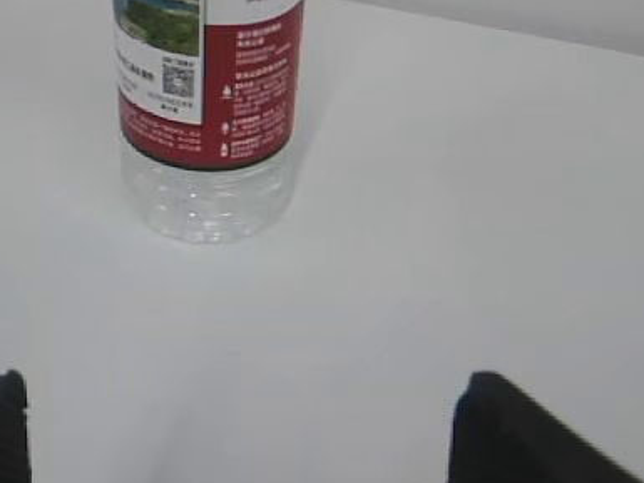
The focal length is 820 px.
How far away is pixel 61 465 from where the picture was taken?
220 mm

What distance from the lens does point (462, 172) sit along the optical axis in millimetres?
344

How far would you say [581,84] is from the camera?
0.408 metres

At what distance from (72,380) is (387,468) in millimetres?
96

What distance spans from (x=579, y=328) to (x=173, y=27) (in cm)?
16.5

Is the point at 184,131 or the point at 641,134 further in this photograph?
the point at 641,134

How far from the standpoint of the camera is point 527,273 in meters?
0.303

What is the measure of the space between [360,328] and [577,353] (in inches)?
2.75

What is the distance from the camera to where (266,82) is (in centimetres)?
25.8

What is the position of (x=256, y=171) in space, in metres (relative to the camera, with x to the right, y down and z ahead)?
(-0.022, -0.024, 0.281)

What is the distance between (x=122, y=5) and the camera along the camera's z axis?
0.803 feet

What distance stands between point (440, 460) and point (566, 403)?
4.8 centimetres

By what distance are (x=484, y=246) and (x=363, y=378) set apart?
0.271ft

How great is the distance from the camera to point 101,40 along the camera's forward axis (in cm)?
39.6

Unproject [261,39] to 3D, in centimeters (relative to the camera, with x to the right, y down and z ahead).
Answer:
(-1.8, -6.1, 24.6)

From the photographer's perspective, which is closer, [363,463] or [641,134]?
[363,463]

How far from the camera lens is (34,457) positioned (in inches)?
8.71

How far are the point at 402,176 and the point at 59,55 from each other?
174 mm

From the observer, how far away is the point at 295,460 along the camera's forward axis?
23.1cm

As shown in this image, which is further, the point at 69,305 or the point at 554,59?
the point at 554,59

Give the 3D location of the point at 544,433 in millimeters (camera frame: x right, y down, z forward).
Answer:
(25, 22, 98)
